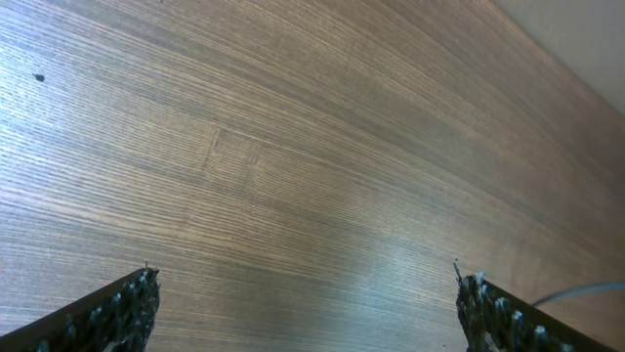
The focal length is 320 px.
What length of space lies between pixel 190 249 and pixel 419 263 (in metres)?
0.243

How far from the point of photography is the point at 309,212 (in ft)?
0.972

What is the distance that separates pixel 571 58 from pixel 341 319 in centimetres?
49.5

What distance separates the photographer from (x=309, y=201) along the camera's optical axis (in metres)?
0.296

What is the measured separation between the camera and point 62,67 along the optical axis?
0.216 m

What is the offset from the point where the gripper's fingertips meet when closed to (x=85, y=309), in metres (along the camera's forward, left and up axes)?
(-0.029, 0.048, 0.006)

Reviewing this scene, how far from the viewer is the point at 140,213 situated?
0.777 feet

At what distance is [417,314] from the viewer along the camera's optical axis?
35.4cm

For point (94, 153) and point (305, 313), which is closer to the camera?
point (94, 153)

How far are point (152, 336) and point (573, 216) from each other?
58.8 cm

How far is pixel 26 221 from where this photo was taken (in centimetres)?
20.8

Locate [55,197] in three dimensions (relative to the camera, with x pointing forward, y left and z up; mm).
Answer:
(215, 177, -14)

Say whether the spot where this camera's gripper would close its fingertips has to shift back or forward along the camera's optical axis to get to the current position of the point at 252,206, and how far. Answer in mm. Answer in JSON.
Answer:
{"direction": "forward", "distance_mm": 178}

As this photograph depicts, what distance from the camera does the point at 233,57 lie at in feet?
0.871

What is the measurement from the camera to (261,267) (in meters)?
0.277

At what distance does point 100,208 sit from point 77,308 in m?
0.189

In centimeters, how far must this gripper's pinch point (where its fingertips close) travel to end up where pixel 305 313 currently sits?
22.1

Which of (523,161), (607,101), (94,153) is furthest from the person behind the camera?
(607,101)

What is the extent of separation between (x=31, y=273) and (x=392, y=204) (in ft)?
0.992

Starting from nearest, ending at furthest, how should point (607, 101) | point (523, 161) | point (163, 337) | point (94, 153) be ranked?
1. point (94, 153)
2. point (163, 337)
3. point (523, 161)
4. point (607, 101)

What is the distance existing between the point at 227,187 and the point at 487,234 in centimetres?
33.3

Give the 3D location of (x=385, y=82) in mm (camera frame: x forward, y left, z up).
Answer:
(332, -75, 99)

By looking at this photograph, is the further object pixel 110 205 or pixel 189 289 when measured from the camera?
pixel 189 289

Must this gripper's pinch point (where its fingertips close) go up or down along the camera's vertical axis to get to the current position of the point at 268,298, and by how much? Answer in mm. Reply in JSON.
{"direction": "down", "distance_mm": 74}

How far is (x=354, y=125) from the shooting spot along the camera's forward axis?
1.039 ft

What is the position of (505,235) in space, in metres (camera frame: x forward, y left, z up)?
(0.418, -0.256, -0.077)

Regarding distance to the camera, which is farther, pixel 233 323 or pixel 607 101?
pixel 607 101
